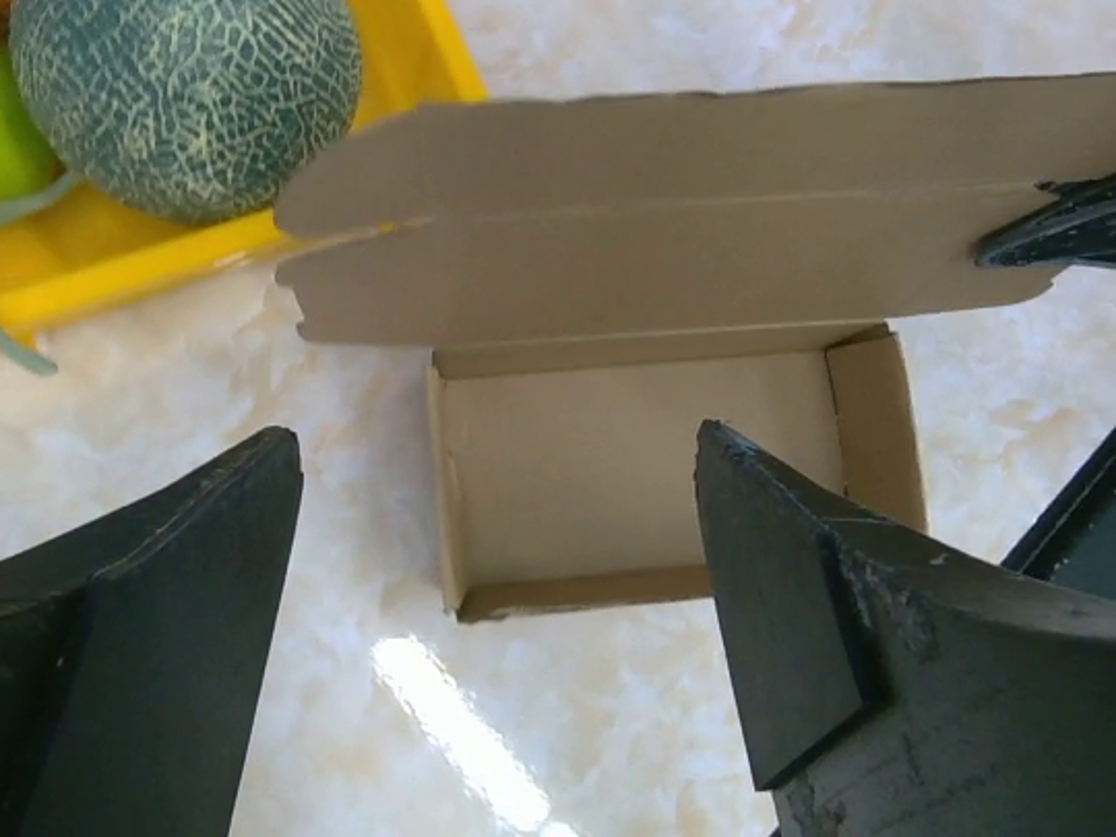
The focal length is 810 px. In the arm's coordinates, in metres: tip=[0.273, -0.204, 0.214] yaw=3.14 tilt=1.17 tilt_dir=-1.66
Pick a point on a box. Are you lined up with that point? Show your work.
Box: at (616, 269)
Where the gripper would land if lowered vertically: (413, 522)
Gap right in the image ~ 0.051 m
Gap up in the image ~ 0.066 m
Image right, in the arm's axes = (cos(yaw), sin(yaw)) = (cos(3.14), sin(3.14)) = (-1.000, 0.002)
Image up, in the arm's axes = (-sin(yaw), cos(yaw)) = (-0.002, -1.000)
Move = gap right * image right + gap up * image up = 0.051 * (-1.000, 0.002) + 0.066 * (-0.002, -1.000) = (-0.051, -0.066) m
Target = tip + move = (0.273, -0.204) + (-0.051, -0.066) = (0.222, -0.270) m
Length of the move = sqrt((-0.051)**2 + (-0.066)**2) = 0.083 m
Lined up (within 0.02 m)? 0.083 >= 0.02, so no
